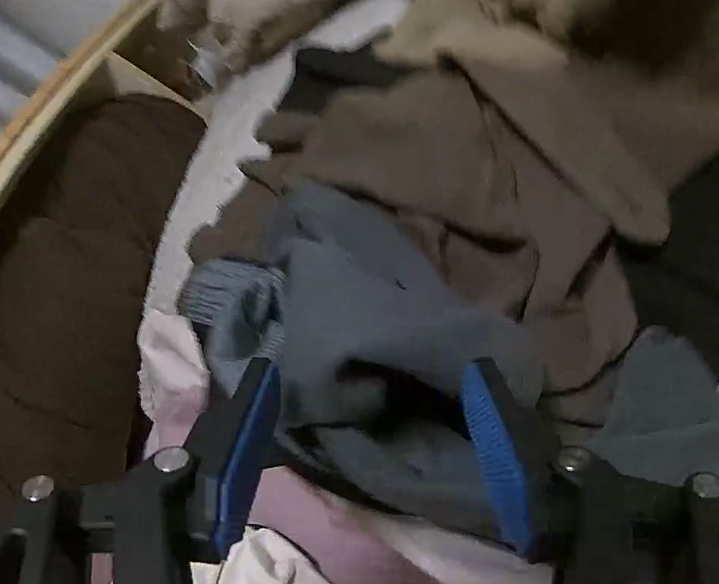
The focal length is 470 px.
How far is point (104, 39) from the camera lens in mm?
473

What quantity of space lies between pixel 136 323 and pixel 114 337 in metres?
0.03

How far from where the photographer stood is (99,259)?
40.4 cm

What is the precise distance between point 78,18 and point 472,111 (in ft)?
3.42

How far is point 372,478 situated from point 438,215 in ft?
0.37

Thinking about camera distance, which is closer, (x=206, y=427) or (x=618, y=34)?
(x=206, y=427)

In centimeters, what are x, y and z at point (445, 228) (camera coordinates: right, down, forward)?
(3.7, -2.7, 19.6)

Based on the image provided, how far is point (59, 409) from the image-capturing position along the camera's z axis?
12.64 inches

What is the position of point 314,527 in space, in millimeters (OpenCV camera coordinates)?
(-20, 104, 186)

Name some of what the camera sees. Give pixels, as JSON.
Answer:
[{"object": "grey garment", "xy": [370, 331]}]

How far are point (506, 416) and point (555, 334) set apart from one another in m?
0.10

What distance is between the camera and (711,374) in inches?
6.00

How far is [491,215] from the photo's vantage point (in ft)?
0.63

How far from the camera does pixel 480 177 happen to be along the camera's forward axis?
19.6cm

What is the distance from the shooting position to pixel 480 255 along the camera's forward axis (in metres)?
0.19

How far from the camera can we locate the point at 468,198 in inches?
7.67

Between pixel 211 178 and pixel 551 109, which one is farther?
pixel 211 178

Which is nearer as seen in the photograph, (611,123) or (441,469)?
(441,469)
